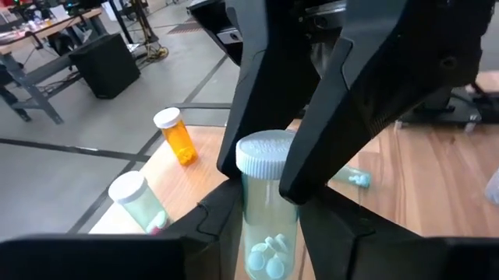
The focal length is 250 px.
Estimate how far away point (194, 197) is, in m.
0.238
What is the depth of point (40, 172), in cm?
213.6
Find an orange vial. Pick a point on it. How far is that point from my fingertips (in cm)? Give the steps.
Where the fingertips would meet: at (274, 186), depth ≈ 11.0 cm
Orange vial: at (168, 123), depth ≈ 24.7 cm
Forward = object depth − fingertip depth = 24.7 − 11.0 = 13.7 cm
Right of the fingertips ≈ -9.0 cm
Down from the fingertips ≈ -3.7 cm
Total distance = √(forward² + right² + down²) = √(13.7² + (-9.0)² + (-3.7)²) = 16.8 cm
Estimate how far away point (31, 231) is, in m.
1.631
